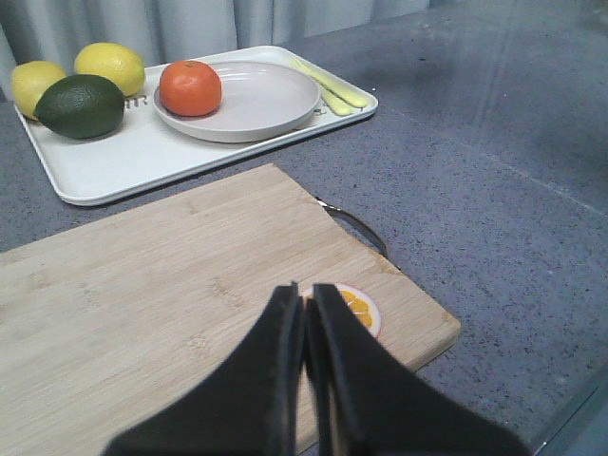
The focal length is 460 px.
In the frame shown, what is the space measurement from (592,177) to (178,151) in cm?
43.1

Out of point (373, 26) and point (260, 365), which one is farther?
point (373, 26)

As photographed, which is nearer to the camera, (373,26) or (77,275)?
(77,275)

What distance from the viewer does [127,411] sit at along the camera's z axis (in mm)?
257

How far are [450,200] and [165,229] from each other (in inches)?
10.28

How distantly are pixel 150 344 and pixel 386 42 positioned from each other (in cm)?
68.1

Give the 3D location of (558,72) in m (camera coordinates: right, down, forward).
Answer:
(0.382, -0.202, 0.708)

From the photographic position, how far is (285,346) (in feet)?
0.290

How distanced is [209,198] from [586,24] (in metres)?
0.879

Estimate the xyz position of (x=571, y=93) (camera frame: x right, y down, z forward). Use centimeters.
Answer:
(36.8, -15.6, 64.8)

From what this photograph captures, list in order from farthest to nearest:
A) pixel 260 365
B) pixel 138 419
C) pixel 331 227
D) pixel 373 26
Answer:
pixel 373 26
pixel 331 227
pixel 138 419
pixel 260 365

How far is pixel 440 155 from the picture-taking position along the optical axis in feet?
1.672

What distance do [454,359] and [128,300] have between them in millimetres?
221

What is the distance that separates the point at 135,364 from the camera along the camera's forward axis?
0.280 m

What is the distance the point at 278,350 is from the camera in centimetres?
8.6

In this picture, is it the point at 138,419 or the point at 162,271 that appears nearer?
the point at 138,419

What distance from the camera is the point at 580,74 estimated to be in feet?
2.304

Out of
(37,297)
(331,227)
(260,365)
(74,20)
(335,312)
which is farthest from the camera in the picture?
(74,20)

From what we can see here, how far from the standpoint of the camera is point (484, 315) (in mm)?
335

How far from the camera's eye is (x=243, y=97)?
61.1cm

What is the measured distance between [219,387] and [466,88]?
2.157 ft

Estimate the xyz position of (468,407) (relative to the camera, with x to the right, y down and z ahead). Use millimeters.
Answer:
(98, 119, 280)

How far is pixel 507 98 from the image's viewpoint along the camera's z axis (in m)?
0.630
